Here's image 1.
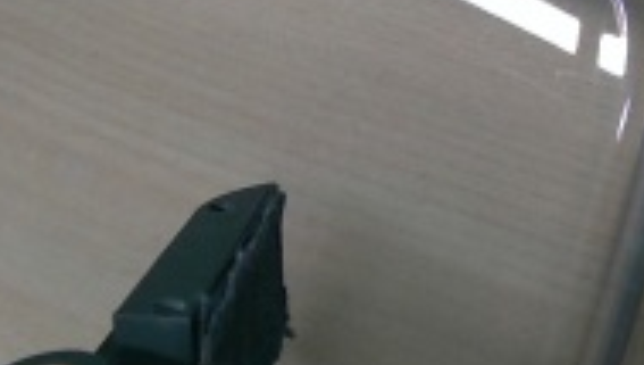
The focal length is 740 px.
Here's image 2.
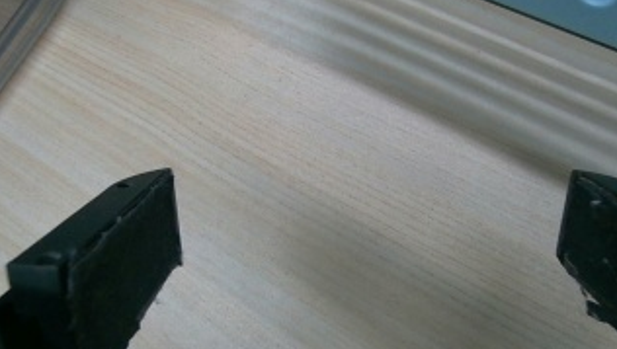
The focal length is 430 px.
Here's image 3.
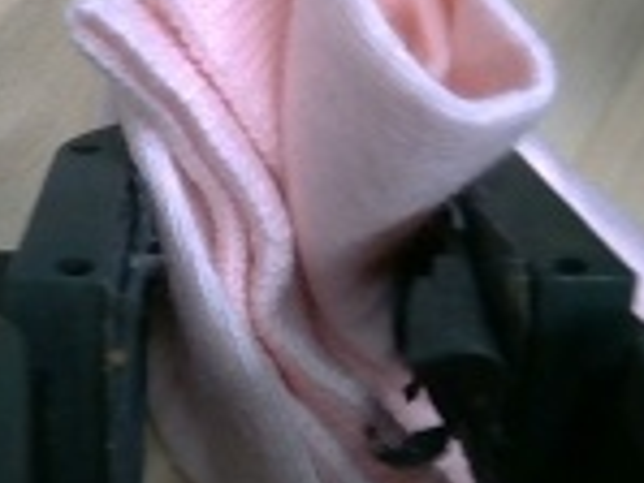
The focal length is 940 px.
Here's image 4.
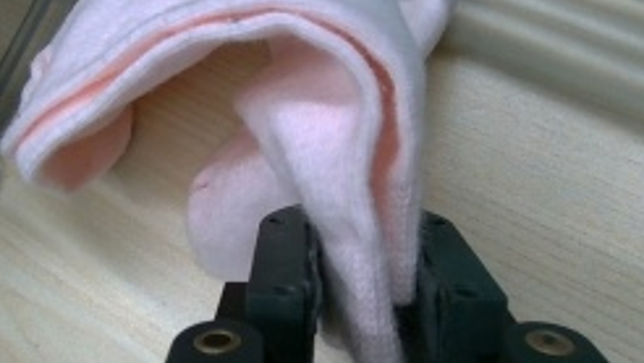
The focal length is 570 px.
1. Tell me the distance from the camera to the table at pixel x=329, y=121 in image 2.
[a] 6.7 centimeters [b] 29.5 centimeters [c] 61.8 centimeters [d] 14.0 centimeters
[d]
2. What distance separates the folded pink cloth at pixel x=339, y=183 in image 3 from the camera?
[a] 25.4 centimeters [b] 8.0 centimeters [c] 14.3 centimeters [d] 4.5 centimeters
[b]
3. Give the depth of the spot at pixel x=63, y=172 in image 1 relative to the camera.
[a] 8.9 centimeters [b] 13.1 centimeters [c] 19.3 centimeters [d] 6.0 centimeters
[b]
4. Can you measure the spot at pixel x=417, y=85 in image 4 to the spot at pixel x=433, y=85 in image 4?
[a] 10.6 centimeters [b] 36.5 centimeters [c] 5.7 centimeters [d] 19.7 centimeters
[c]
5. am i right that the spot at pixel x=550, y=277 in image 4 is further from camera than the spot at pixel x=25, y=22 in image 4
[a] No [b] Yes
[a]
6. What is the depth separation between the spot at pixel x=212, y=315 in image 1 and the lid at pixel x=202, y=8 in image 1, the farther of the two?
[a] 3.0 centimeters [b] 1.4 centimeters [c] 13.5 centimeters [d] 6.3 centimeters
[d]
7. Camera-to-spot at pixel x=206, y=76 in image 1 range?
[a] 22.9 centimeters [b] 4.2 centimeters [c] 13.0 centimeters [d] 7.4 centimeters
[c]
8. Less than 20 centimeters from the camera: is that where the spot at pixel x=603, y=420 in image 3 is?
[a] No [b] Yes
[b]
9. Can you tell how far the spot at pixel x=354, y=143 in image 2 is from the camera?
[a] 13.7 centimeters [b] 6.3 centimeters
[a]
